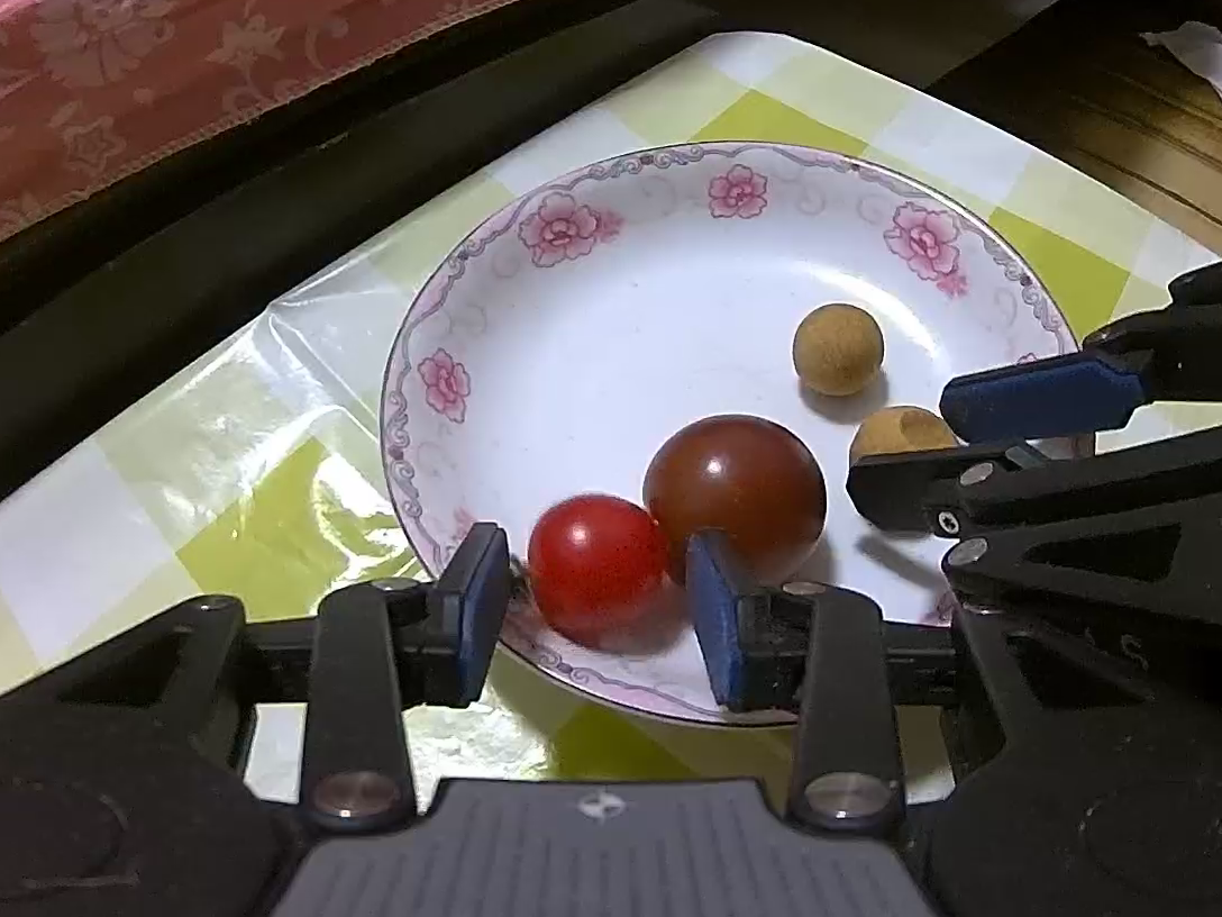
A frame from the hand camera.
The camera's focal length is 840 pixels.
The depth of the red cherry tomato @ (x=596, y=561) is 15 centimetres.
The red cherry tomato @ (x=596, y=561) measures 3 centimetres across.
